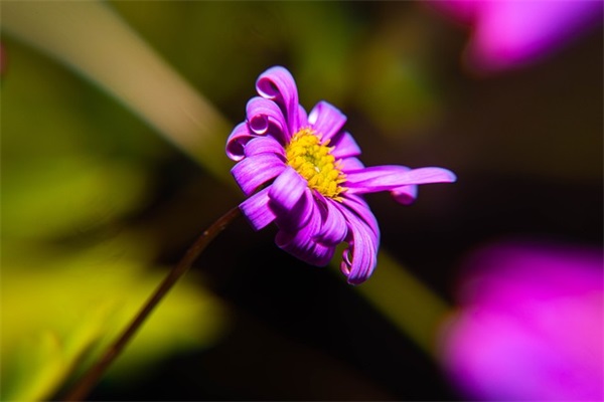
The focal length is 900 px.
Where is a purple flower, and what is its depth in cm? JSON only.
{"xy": [313, 177], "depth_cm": 9.7}
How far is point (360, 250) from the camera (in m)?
0.090
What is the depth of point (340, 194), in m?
0.101
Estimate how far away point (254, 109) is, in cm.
9.1
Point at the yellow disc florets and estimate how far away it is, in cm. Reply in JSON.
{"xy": [315, 163], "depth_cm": 9.9}
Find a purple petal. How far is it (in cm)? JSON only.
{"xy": [394, 178], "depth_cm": 9.7}
